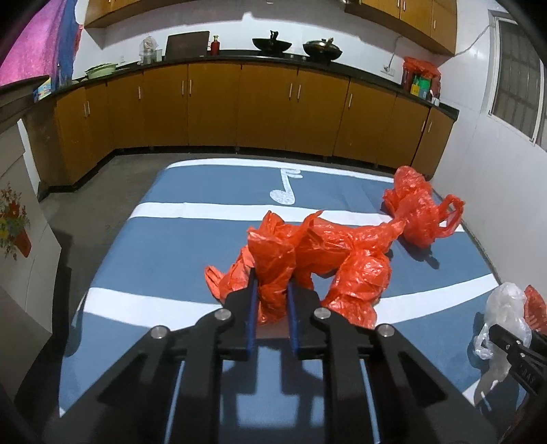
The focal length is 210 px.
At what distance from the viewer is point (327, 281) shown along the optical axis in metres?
0.178

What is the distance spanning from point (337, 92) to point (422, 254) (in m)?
1.419

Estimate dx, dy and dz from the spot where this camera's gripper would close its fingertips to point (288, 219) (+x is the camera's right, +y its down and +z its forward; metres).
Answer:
(0.018, -0.039, 0.108)

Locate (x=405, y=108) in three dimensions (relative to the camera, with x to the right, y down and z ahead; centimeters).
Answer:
(106.8, -91.9, 124.4)

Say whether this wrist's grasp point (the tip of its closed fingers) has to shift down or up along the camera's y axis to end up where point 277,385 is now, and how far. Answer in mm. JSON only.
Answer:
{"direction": "down", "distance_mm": 73}

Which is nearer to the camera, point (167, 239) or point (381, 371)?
point (381, 371)

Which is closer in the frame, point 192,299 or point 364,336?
point 364,336

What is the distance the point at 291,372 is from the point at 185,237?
0.529ft

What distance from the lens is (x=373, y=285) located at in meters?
0.144

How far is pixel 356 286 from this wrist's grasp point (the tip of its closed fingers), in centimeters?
6.6

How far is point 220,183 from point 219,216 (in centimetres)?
7.2

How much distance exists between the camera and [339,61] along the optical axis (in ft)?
4.750

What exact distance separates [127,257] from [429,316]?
309 millimetres

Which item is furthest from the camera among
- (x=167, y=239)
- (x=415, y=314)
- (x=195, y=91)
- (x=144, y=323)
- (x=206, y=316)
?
(x=195, y=91)

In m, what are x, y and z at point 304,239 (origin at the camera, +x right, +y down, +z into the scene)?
(0.017, 0.009, 0.111)

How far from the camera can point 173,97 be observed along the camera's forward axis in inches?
46.77

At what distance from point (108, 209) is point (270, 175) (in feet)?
3.723

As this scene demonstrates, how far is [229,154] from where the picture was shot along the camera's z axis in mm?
1532

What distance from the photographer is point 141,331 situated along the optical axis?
0.403ft

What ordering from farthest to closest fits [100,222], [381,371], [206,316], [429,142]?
[429,142] > [100,222] > [206,316] > [381,371]

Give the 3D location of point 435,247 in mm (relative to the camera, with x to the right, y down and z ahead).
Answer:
(231, 35, 230)

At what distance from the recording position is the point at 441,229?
185mm

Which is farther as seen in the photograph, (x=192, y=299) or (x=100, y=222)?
(x=100, y=222)

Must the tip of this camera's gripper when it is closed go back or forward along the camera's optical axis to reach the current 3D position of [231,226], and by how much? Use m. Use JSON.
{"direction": "forward", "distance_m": 0.092}

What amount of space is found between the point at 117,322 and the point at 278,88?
148.8 cm

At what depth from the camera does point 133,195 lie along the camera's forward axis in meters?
1.055

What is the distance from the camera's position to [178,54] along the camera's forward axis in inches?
50.49
